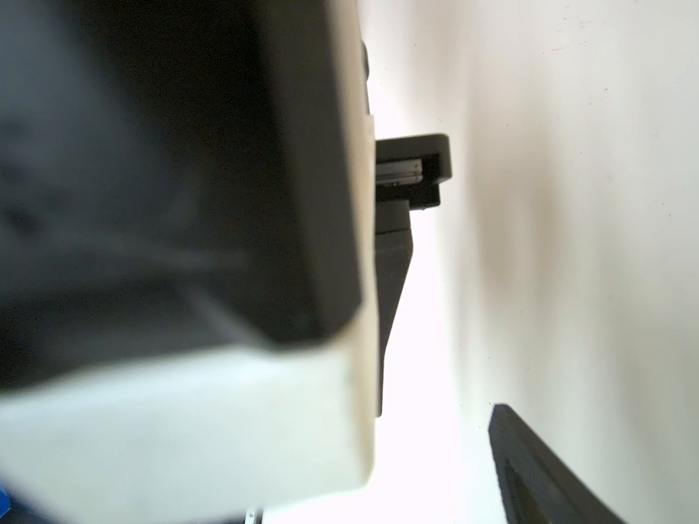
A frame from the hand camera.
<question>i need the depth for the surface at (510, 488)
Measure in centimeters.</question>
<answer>8.3 cm or so.</answer>
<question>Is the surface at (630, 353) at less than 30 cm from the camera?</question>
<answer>Yes.</answer>
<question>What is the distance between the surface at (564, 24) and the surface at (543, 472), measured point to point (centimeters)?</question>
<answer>About 37.0 cm apart.</answer>
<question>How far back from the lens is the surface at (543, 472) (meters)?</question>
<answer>It's 0.067 m away.</answer>
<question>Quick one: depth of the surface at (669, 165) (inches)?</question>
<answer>8.5 in, roughly.</answer>
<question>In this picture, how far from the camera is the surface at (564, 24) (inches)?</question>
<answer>The surface at (564, 24) sits about 10.6 in away.</answer>
